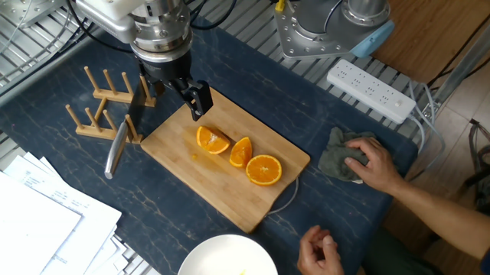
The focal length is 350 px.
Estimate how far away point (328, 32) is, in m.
0.94
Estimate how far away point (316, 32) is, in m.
0.99
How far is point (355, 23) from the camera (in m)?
0.83
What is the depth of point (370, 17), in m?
0.81
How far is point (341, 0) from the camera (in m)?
0.89
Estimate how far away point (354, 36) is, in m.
0.87
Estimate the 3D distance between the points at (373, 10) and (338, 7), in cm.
11.6
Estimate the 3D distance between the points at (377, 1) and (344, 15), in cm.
9.2
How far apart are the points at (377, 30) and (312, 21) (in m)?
0.18
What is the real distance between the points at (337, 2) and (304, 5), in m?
0.09
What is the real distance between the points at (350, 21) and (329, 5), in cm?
9.0
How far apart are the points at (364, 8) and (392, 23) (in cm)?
10.5
